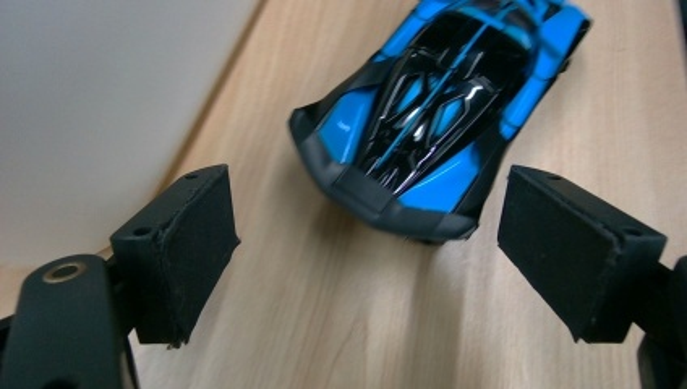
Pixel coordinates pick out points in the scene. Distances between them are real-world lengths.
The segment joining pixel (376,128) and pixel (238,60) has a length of 90 millimeters.
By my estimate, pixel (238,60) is 170 millimeters from the camera.
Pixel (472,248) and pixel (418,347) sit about 42 millimeters from each other.
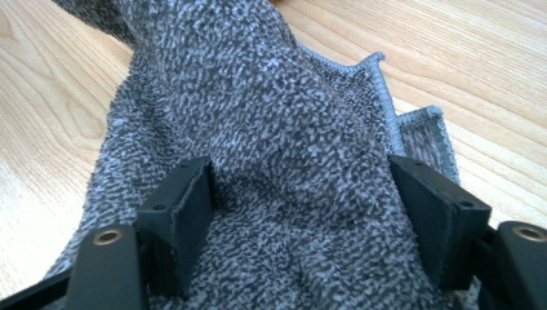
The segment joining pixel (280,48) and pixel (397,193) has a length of 54 millimeters.
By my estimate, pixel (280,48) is 83 millimeters from the camera.
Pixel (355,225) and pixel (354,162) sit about 17 millimeters from each other.
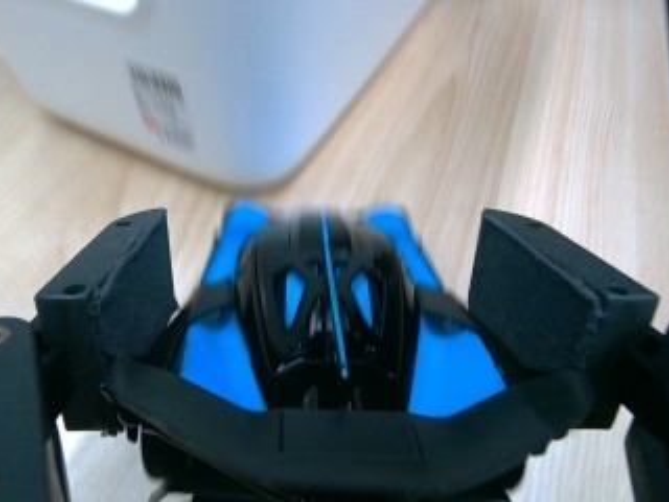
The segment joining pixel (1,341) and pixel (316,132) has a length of 179 millimeters.
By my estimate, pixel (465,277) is 200 millimeters from the camera.
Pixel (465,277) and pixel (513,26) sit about 221 millimeters from each other.
